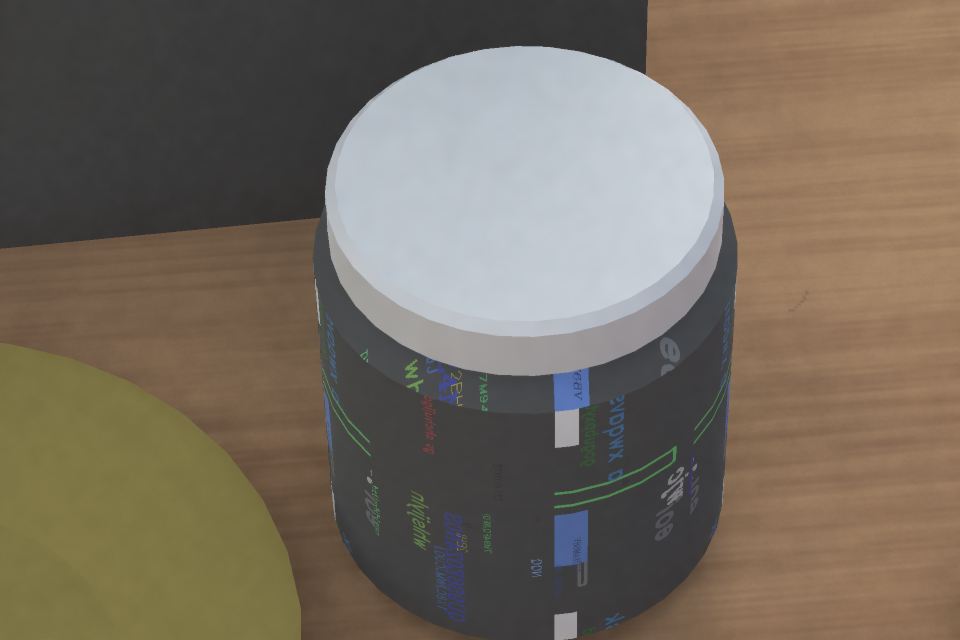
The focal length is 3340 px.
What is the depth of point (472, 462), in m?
0.63
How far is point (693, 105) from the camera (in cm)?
78.0
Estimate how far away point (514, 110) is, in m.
0.64
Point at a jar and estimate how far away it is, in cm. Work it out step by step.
Location: (526, 341)
Edges: (319, 343), (732, 343)
Span in the image = 732 - 319 = 413 px
Real span ~ 8.0 cm
Distance = focal length * real span / span in the image = 3340 * 8.0 / 413 = 64.7 cm
